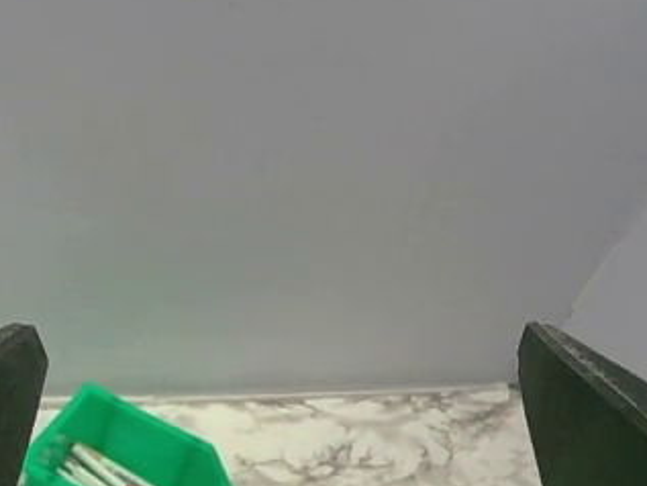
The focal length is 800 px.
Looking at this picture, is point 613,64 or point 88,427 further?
point 613,64

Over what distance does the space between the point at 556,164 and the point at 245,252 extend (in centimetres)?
37.3

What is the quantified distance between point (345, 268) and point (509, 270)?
236 millimetres

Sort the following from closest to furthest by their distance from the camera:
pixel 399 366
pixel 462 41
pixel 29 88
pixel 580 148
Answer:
pixel 29 88
pixel 462 41
pixel 580 148
pixel 399 366

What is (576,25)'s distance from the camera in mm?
801

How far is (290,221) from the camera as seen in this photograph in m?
0.83

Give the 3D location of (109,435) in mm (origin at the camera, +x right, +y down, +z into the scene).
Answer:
(-214, 193, 798)

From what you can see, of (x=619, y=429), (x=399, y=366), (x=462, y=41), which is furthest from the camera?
(x=399, y=366)

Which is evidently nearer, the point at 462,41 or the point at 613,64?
the point at 462,41

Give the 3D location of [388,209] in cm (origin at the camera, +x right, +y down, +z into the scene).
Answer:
(7.0, -3.6, 86.6)

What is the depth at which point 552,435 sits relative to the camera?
132mm

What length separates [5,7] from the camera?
592 millimetres

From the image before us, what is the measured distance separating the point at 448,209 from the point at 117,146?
1.247 feet

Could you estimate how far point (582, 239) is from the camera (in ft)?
3.37

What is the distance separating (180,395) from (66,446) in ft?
0.59

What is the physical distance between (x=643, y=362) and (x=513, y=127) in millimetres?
374

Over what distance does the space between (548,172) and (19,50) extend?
0.59m

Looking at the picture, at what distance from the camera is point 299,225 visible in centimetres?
83.5

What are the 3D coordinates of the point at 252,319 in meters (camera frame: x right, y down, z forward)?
(-0.080, 0.086, 0.898)

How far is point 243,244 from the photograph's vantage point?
0.82 metres

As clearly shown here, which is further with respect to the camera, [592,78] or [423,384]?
[423,384]

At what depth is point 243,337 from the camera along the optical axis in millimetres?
910

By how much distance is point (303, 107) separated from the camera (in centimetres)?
74.5
